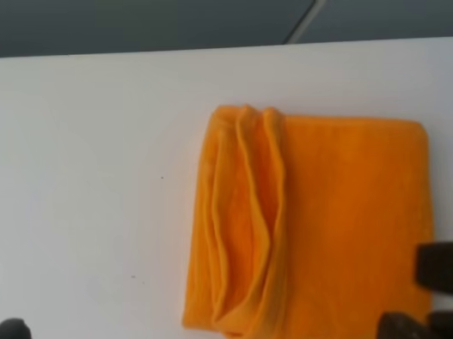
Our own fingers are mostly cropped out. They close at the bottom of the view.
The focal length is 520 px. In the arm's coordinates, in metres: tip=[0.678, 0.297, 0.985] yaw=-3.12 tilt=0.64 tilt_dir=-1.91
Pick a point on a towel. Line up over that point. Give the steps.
Towel: at (311, 235)
Spot straight below the gripper: (94, 317)
Offset right in the picture ≈ 0.147 m
Offset up in the picture ≈ 0.056 m
Picture right, in the arm's axes = (cos(yaw), sin(yaw)) = (cos(-3.12), sin(-3.12)) = (-1.000, -0.022)
Picture up, in the arm's axes = (-sin(yaw), cos(yaw)) = (0.022, -1.000)
Move = offset right · picture right + offset up · picture up = 0.147 · (-1.000, -0.022) + 0.056 · (0.022, -1.000) = (-0.146, -0.059) m
Target = tip + move = (0.678, 0.297) + (-0.146, -0.059) = (0.532, 0.238) m
Distance to move = √((-0.146)² + (-0.059)²) = 0.157 m
Already lined up (within 0.02 m)? 0.157 ≥ 0.02, so no
